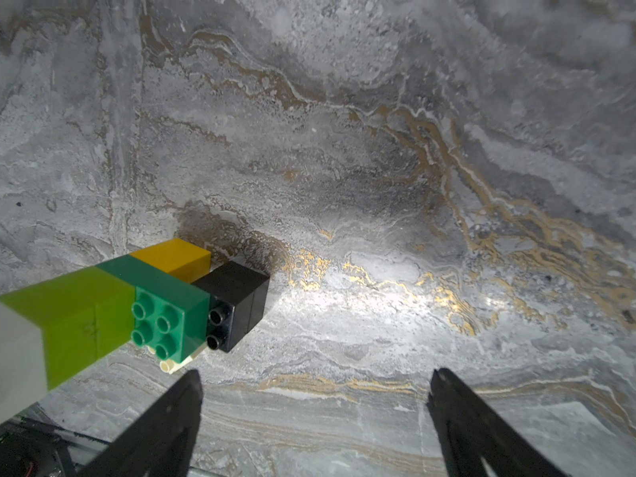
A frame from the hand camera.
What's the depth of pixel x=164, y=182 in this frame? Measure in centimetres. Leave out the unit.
19
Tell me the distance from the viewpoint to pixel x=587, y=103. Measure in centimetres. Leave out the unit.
11
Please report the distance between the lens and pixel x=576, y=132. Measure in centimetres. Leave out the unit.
11
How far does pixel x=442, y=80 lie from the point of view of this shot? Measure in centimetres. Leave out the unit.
12
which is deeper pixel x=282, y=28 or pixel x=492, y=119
pixel x=282, y=28
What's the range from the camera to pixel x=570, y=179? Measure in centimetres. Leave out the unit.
12
